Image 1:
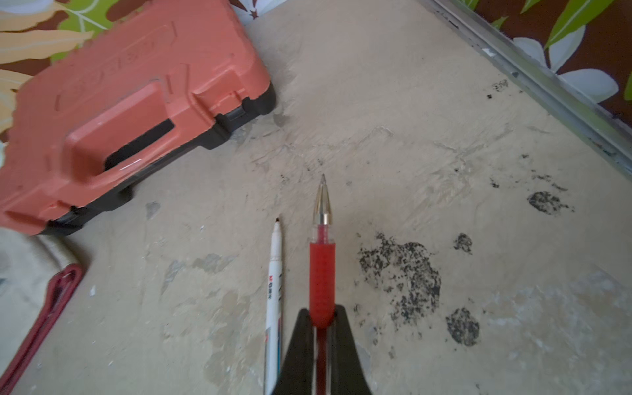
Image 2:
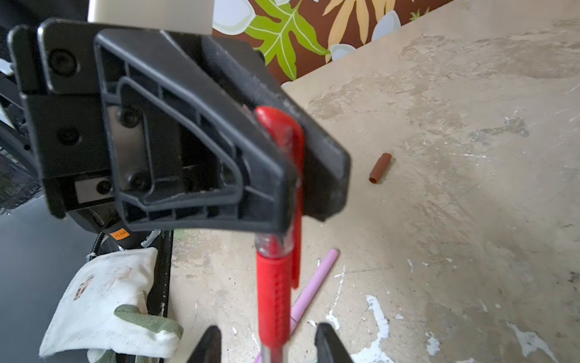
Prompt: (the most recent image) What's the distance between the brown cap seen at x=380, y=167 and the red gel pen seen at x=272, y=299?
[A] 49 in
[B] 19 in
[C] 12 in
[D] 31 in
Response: C

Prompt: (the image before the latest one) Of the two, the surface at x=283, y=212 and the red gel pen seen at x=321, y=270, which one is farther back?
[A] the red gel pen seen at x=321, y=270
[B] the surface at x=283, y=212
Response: B

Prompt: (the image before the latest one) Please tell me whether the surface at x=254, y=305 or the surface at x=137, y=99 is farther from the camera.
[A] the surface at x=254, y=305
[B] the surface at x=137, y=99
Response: B

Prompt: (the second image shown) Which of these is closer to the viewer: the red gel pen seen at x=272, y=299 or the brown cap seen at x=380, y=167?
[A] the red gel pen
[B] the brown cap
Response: A

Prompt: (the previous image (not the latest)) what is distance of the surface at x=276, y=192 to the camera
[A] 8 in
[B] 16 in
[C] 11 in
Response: A

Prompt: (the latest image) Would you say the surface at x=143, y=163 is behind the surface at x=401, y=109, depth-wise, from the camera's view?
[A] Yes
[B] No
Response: B

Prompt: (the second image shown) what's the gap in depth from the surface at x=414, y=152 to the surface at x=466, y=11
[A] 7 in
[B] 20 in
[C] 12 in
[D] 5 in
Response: A

